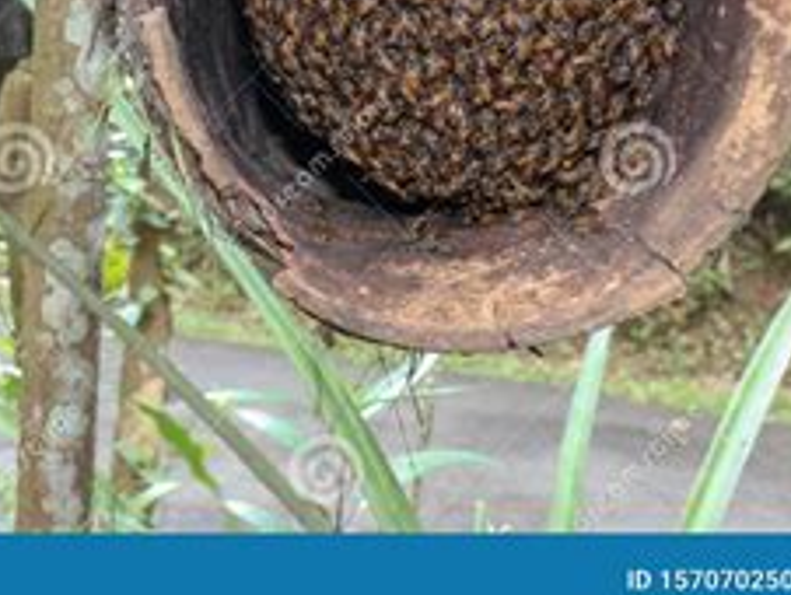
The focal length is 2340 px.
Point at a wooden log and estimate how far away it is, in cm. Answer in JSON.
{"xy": [687, 117], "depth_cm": 95.2}
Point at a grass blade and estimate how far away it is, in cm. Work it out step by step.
Location: (323, 386)
Edge pixels: (201, 211), (414, 530)
Size in the image = sqrt((414 - 201)^2 + (530 - 211)^2) = 384 px
Physical size: about 17.1 cm
Depth = focal length * physical size / size in the image = 2340 * 17.1 / 384 = 104.2 cm
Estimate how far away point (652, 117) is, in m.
0.98
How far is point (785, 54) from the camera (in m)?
0.92
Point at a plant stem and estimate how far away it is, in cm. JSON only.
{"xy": [15, 236], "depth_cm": 96.8}
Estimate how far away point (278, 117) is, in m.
1.02
